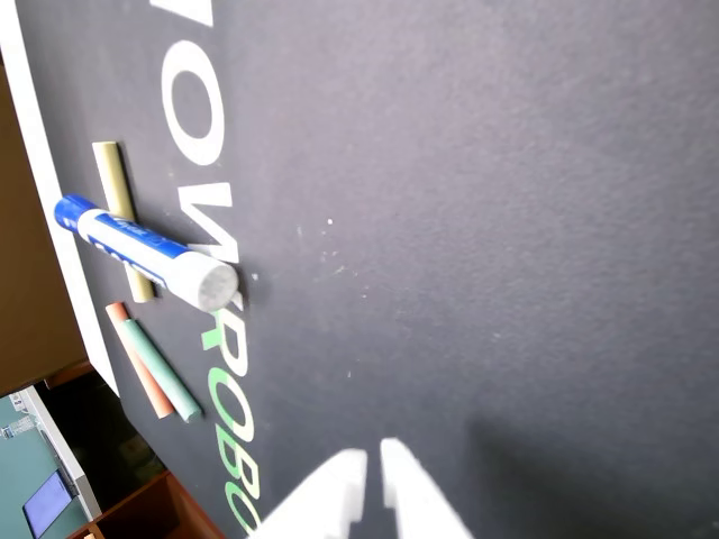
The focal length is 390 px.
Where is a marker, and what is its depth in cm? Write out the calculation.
Pixel: (140, 248)
Edges: (136, 270), (154, 231)
Size in the image = sqrt((154 - 136)**2 + (270 - 231)**2) = 43 px
Real size ~ 1.7 cm
Distance = focal length * real size / size in the image = 390 * 1.7 / 43 = 15.4 cm
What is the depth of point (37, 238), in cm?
45.2
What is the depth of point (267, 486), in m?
0.195
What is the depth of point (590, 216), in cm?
6.6
